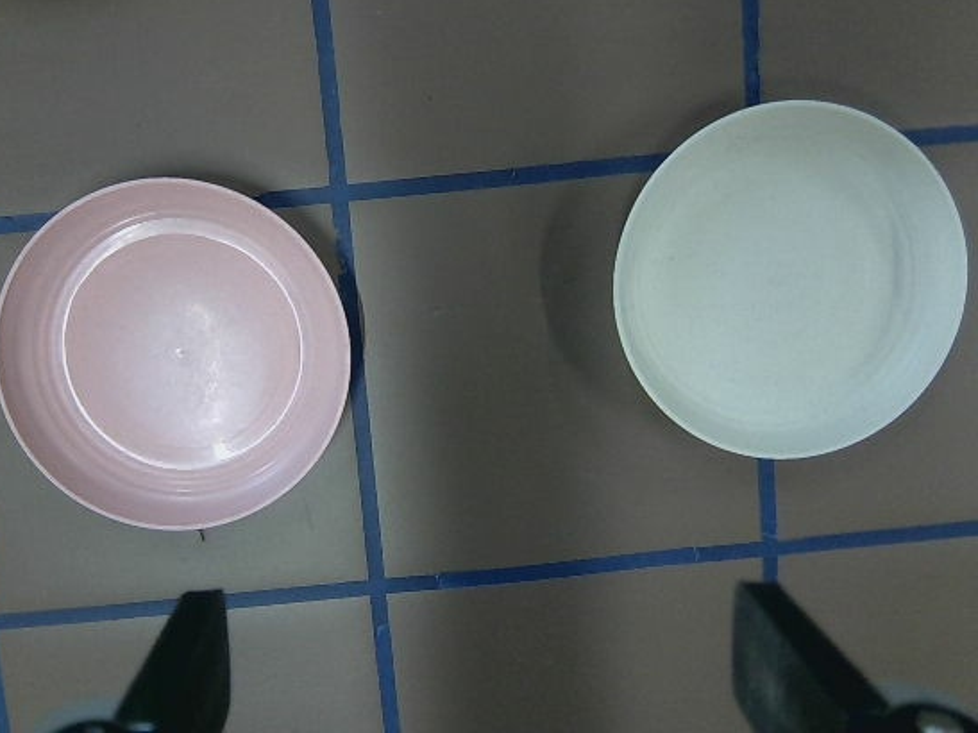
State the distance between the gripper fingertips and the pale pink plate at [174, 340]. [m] 0.365 meters.
